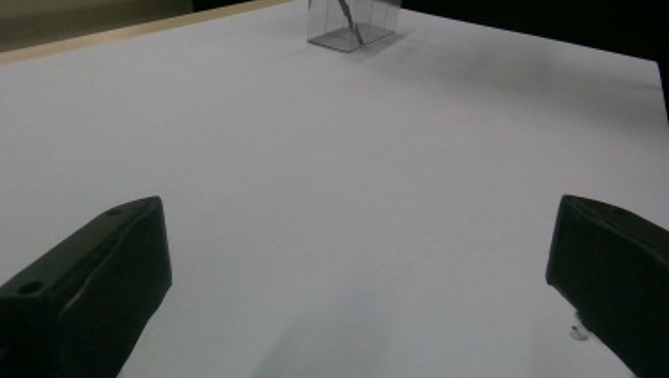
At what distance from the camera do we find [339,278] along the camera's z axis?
17.8 centimetres

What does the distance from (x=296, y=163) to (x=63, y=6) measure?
1486 millimetres

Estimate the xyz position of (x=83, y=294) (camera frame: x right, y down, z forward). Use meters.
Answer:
(-0.039, 0.017, 0.059)

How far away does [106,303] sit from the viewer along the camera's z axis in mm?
65

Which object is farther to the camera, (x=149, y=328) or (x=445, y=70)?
(x=445, y=70)

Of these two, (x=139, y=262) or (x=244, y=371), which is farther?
(x=244, y=371)

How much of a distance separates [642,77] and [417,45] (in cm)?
26.1

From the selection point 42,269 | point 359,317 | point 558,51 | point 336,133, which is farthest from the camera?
point 558,51

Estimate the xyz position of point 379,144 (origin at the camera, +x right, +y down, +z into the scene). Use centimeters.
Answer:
(3.2, -3.2, 27.9)

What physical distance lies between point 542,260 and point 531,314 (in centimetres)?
3.9

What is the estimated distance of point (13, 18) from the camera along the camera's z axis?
118.7cm

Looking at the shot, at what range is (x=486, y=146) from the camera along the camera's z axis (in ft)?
0.961

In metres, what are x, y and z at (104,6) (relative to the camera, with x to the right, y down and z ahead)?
(-0.833, -0.664, 1.364)

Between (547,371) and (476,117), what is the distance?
223 mm

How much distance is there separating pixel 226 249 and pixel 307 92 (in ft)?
0.633

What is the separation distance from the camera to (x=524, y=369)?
6.03 inches

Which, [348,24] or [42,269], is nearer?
[42,269]

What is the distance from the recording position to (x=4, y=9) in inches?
45.56

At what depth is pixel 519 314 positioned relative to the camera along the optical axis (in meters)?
0.174

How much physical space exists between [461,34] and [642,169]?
0.316m

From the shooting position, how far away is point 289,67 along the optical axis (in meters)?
0.383

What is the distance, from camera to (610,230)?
0.260 ft

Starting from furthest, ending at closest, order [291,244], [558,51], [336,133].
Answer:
[558,51] > [336,133] > [291,244]
